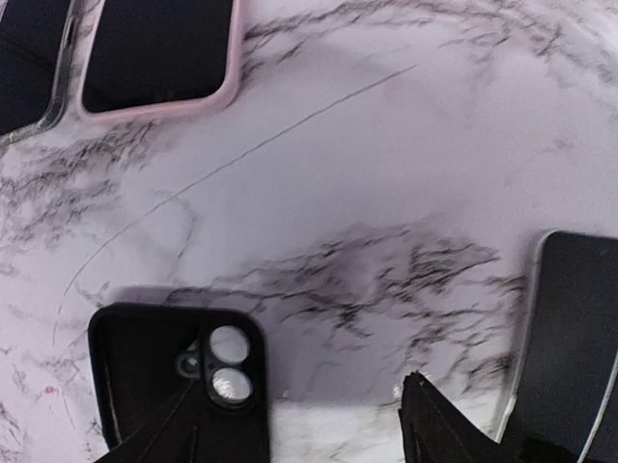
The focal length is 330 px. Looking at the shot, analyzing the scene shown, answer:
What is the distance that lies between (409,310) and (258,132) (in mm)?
91

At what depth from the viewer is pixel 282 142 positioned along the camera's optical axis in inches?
4.94

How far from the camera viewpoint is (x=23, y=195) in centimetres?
13.0

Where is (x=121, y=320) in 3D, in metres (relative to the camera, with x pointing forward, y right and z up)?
(0.121, -0.075, -0.038)

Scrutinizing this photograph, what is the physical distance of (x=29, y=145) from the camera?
5.14 inches

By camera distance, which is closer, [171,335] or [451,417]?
[451,417]

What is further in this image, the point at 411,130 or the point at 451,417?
the point at 411,130

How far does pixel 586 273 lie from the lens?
0.110 meters

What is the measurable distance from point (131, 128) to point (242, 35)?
0.208 feet

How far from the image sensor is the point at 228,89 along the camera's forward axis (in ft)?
0.377

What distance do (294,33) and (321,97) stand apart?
3.4cm

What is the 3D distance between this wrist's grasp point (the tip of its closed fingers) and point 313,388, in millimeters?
31

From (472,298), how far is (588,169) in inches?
3.66

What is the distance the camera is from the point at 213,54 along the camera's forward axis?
115mm

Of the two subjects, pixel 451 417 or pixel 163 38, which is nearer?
pixel 451 417

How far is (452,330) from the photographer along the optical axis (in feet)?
0.397

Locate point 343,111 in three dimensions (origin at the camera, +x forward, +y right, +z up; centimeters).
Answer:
(12.5, 1.7, 4.6)

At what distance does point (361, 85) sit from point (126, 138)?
0.103 meters

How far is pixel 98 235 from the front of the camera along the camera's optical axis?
0.418 feet

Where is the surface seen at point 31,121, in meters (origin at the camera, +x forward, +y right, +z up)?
(0.121, -0.133, 0.053)

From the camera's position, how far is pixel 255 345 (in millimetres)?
120

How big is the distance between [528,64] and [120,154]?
196mm

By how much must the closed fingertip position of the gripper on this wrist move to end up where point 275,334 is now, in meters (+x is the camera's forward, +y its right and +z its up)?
(0.030, -0.011, 0.011)

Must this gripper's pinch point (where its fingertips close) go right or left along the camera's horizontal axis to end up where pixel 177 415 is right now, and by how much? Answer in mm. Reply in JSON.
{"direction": "left", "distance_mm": 32}

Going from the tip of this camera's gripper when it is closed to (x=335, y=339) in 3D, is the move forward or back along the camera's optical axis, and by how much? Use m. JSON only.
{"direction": "forward", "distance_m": 0.029}
